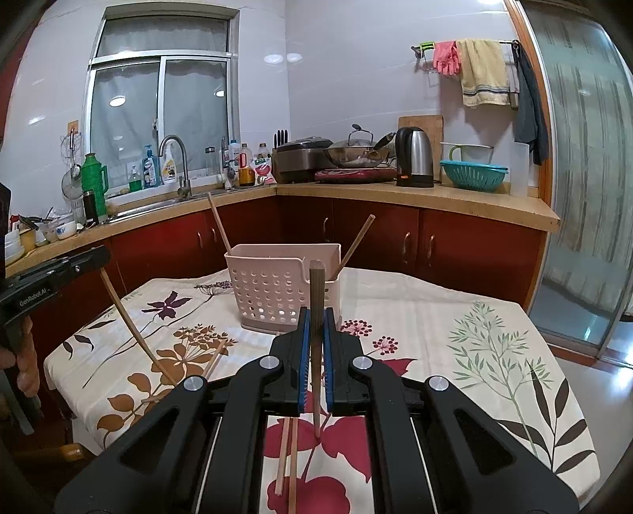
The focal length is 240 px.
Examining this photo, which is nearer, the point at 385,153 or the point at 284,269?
the point at 284,269

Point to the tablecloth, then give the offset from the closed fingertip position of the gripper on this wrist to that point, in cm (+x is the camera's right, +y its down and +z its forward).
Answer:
(455,316), offset (26.8, 8.4, 28.1)

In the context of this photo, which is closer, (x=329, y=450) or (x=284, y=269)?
(x=329, y=450)

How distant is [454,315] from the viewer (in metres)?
0.415

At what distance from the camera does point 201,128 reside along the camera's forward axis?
1433 mm

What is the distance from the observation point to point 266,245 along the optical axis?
42.3 cm

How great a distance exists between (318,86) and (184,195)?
116.2cm

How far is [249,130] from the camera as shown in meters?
1.535

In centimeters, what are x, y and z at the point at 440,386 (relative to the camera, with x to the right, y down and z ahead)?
(4.0, 4.3, 6.3)

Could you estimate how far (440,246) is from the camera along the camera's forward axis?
0.656 meters

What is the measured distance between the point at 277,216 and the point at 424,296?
0.862m

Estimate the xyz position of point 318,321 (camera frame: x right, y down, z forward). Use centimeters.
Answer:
(0.1, 3.2, 11.5)

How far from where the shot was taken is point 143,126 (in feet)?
3.732

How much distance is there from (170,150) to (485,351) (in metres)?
1.721

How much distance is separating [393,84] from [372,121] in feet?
0.886

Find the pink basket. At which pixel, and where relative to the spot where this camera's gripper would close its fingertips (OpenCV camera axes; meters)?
[273,285], offset (-0.070, 0.011, 0.251)

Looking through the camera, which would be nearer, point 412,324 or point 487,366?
point 487,366

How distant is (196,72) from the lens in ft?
4.139

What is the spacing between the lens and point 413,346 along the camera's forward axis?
356 millimetres
